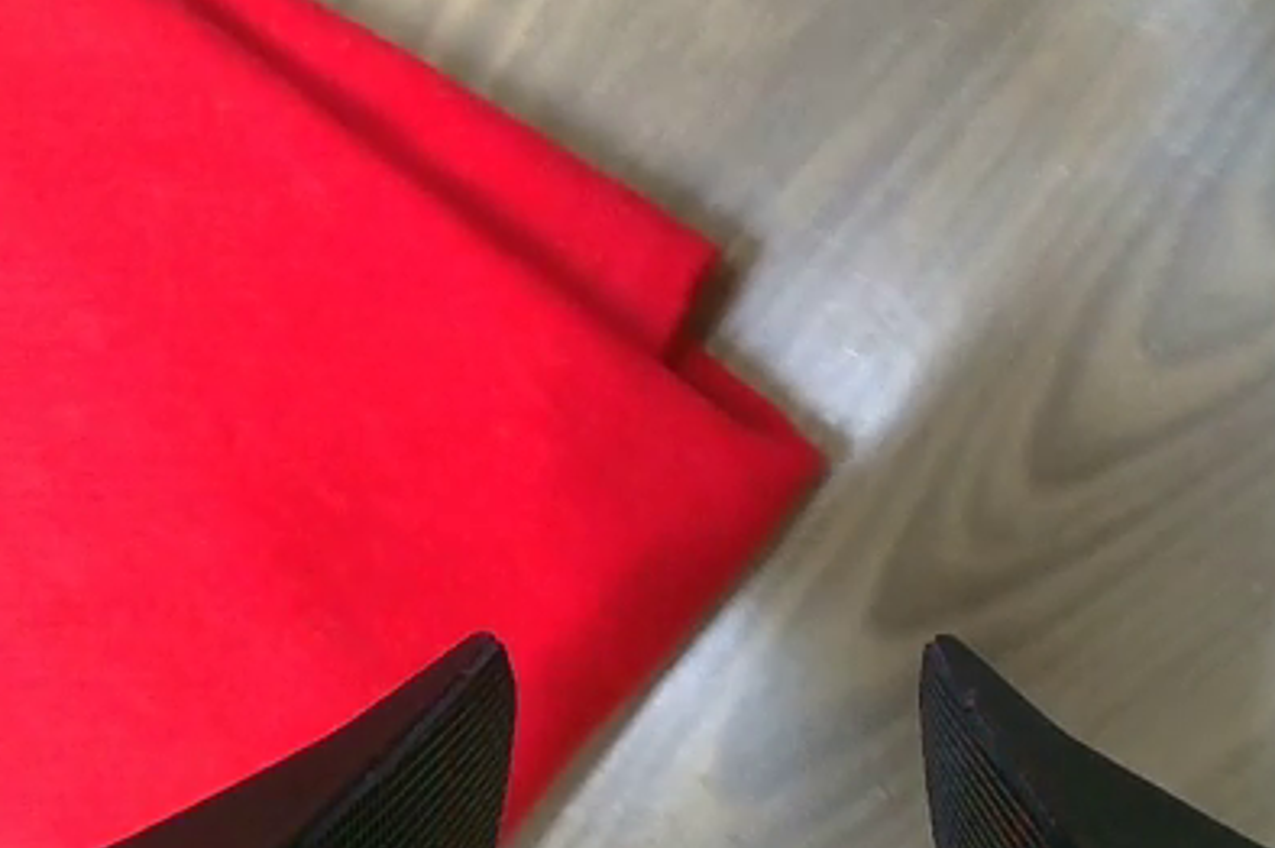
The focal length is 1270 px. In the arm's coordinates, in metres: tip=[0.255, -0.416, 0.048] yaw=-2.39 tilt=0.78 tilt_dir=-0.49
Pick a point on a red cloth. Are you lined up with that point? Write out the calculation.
Red cloth: at (189, 367)
Spot straight below the gripper: (784, 606)
Error right in the picture ~ -0.078 m
Error up in the picture ~ 0.033 m
Picture right, in the arm's axes = (cos(yaw), sin(yaw)) = (cos(-2.39), sin(-2.39)) = (-0.731, -0.683)
Picture up, in the arm's axes = (-sin(yaw), cos(yaw)) = (0.683, -0.731)
Move = error right * picture right + error up * picture up = -0.078 * (-0.731, -0.683) + 0.033 * (0.683, -0.731) = (0.080, 0.029) m
New position = tip + move = (0.255, -0.416) + (0.080, 0.029) = (0.335, -0.387) m
Length of the move = sqrt(0.080**2 + 0.029**2) = 0.085 m
Lined up (within 0.02 m)? 0.085 >= 0.02, so no
